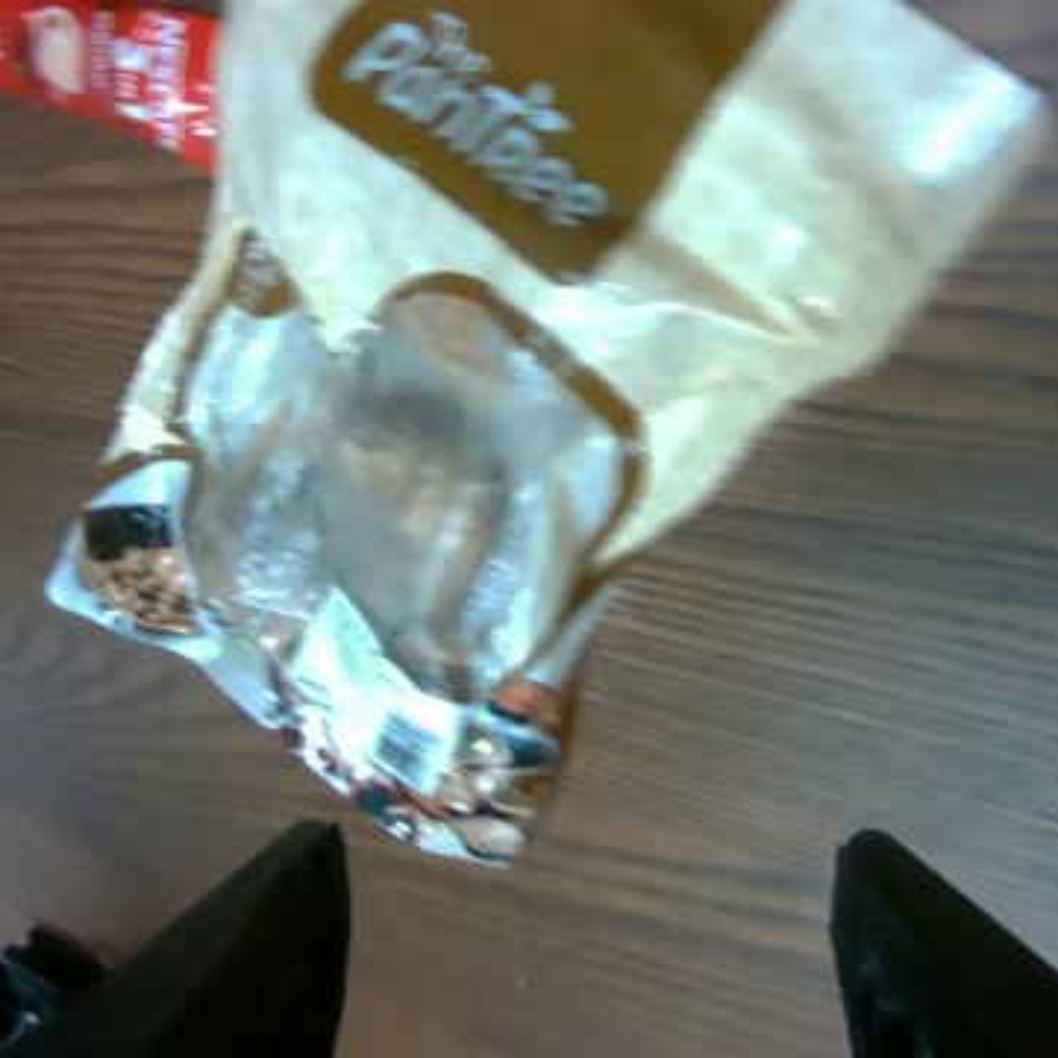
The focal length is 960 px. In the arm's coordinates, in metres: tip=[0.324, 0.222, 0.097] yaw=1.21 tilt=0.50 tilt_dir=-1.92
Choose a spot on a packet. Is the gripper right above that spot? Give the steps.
Packet: pixel (598, 216)
Spot straight below the gripper: (870, 505)
Gap right in the picture: about -0.046 m
Gap up in the picture: about 0.051 m
Picture right, in the arm's axes = (cos(yaw), sin(yaw)) = (cos(1.21), sin(1.21)) = (0.353, 0.936)
Picture up, in the arm's axes = (-sin(yaw), cos(yaw)) = (-0.936, 0.353)
Move = gap right * picture right + gap up * picture up = -0.046 * (0.353, 0.936) + 0.051 * (-0.936, 0.353) = (-0.064, -0.025) m
Target = tip + move = (0.324, 0.222) + (-0.064, -0.025) = (0.260, 0.197) m
Distance to move = sqrt((-0.064)^2 + (-0.025)^2) = 0.069 m
Lined up (within 0.02 m)? 0.069 >= 0.02, so no
